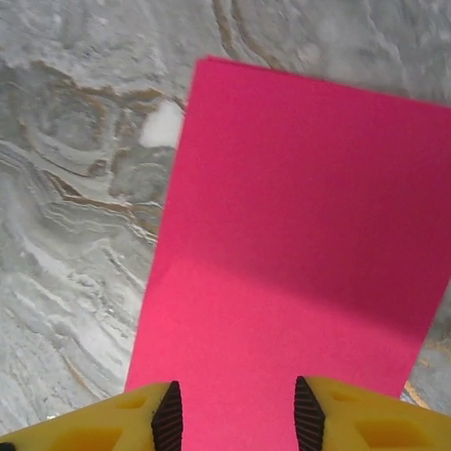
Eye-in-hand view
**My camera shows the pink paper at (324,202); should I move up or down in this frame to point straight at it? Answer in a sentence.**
To point straight at the pink paper at (324,202), the robot's hand shifts in its camera picture up.

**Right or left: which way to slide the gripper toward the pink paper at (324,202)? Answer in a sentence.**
To line up with the pink paper at (324,202), the gripper must shift right.

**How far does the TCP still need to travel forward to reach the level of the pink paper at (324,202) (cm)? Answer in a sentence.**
Along the gripper's pointing direction, the pink paper at (324,202) lies ahead of the fingertips by 5.0 cm.

